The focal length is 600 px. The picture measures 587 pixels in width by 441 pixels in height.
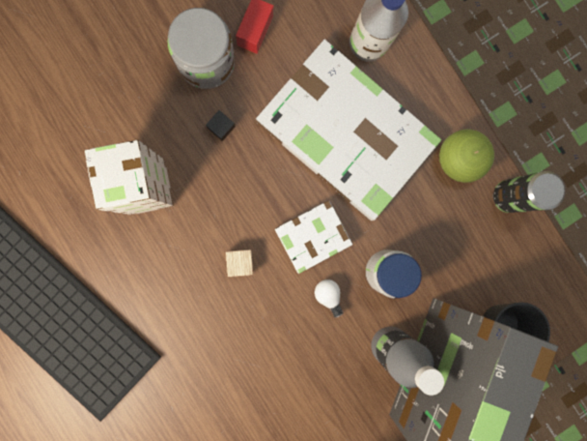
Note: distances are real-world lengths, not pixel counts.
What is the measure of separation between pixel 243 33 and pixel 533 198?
47.9cm

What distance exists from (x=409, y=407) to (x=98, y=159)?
543mm

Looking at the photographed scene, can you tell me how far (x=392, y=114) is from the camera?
915 mm

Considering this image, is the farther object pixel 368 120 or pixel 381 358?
pixel 368 120

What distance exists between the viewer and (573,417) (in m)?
1.838

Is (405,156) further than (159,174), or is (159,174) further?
(405,156)

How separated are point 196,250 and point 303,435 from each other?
0.330m

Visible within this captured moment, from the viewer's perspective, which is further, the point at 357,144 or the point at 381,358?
the point at 357,144

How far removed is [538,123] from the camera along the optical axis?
1853mm

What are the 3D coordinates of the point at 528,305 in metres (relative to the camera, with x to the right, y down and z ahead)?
(0.341, 0.123, 0.866)

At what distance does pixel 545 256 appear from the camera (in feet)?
3.119

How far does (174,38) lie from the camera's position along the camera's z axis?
81.3cm

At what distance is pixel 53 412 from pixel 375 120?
2.164ft

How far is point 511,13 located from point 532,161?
46.9 centimetres

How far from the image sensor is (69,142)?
3.014 ft

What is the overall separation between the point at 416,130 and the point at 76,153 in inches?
20.61

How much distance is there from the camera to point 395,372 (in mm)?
785

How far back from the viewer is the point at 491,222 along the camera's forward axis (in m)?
0.948

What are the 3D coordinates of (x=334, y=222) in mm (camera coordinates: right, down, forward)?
(62, 4, 907)

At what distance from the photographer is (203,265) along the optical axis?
36.39 inches

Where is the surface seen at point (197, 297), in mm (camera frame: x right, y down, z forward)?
(-148, 118, 923)
